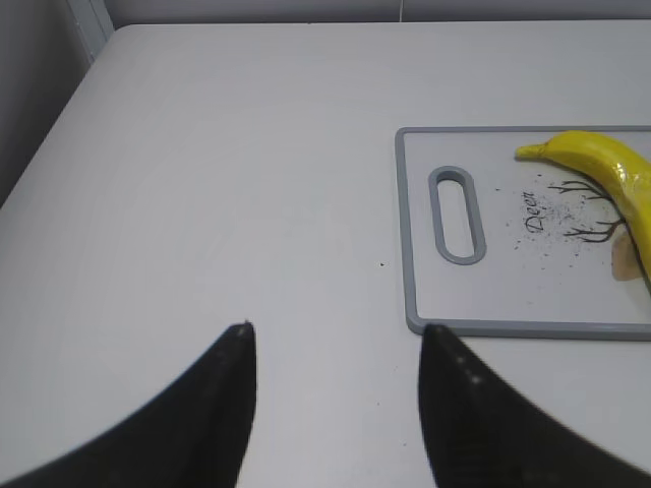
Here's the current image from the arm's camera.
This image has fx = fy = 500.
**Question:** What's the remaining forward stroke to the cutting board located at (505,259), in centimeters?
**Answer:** 26.5

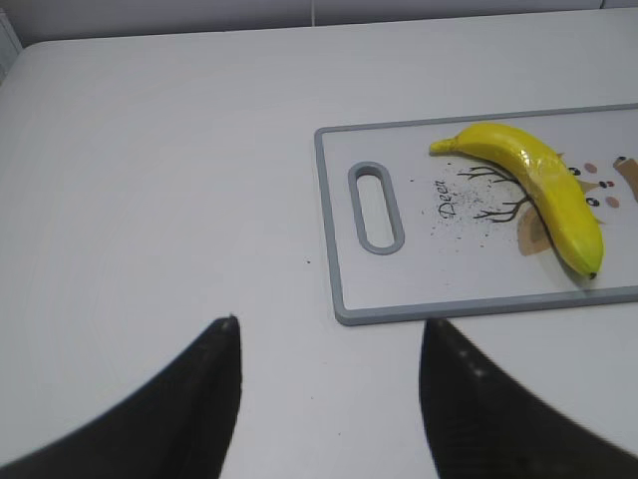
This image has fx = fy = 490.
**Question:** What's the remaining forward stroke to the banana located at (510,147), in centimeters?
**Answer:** 34.2

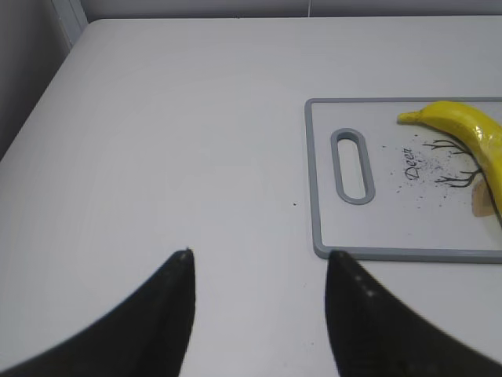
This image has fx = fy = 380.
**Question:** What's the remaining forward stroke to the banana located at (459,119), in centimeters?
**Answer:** 32.7

